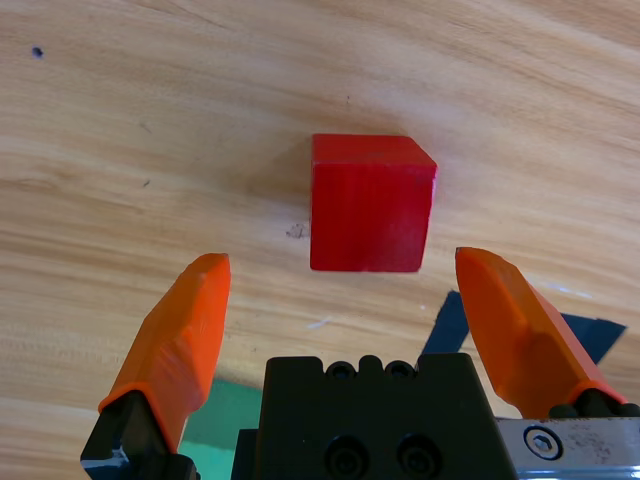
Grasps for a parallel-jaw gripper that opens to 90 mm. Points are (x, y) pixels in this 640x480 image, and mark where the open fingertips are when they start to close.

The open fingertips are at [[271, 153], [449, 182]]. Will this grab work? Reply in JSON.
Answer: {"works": true}

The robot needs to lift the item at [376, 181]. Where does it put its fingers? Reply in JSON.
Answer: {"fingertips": [[251, 183], [463, 198]]}

